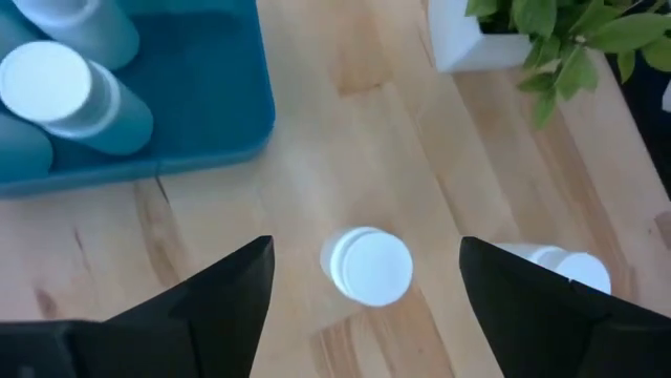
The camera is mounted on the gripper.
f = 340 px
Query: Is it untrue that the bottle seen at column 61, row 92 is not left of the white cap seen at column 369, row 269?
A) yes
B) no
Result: A
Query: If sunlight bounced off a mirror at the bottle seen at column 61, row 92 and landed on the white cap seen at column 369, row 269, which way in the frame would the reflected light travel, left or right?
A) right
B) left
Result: A
